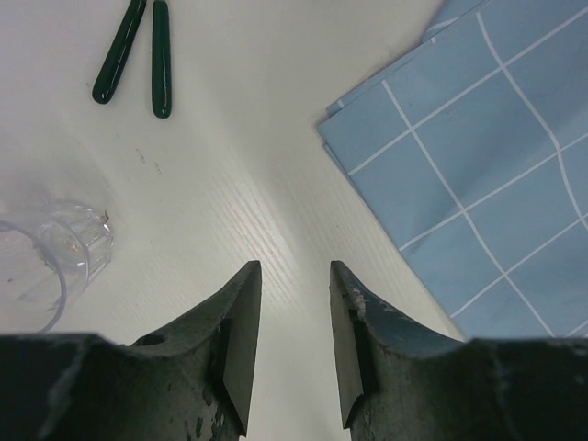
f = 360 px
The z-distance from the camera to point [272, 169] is 296 millimeters.
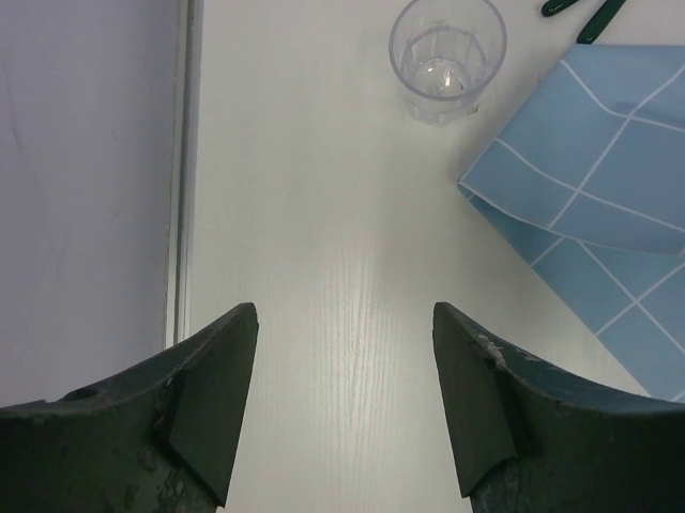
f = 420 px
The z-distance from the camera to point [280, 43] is 408 millimeters.
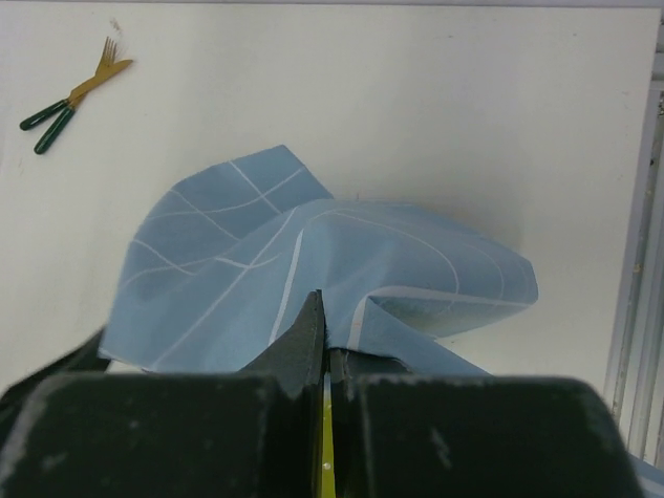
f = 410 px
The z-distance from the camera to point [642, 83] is 408 millimeters.
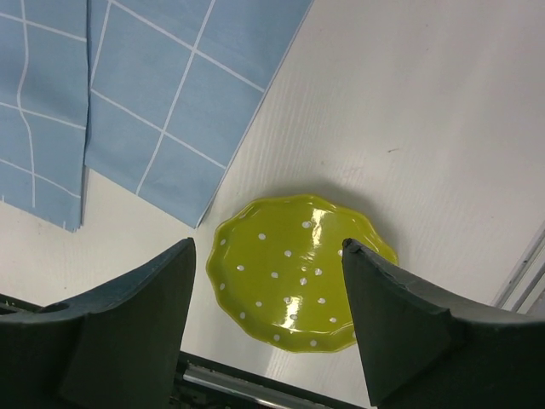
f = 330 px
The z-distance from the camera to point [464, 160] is 278 millimeters.
